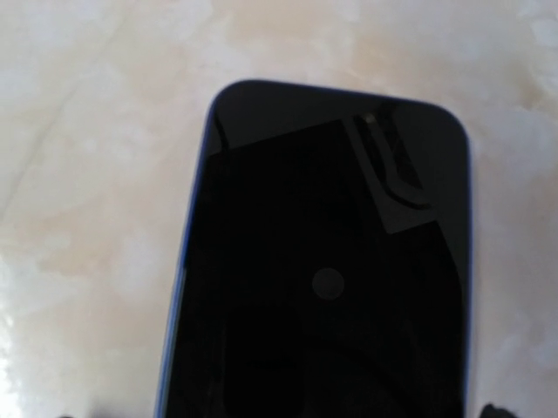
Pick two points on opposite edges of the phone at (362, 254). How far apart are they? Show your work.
Physical size ~ 7.4 cm
Edges: (182, 248), (470, 259)
Apparent size = sqrt((470 - 182)**2 + (259 - 248)**2) = 288 px
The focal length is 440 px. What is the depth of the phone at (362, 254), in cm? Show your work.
Distance = focal length * physical size / apparent size = 440 * 7.4 / 288 = 11.3 cm
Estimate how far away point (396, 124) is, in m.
0.118
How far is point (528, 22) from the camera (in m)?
0.145
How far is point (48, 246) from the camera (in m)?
0.110
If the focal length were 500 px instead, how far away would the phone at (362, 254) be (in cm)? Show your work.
Distance = focal length * physical size / apparent size = 500 * 7.4 / 288 = 12.8 cm
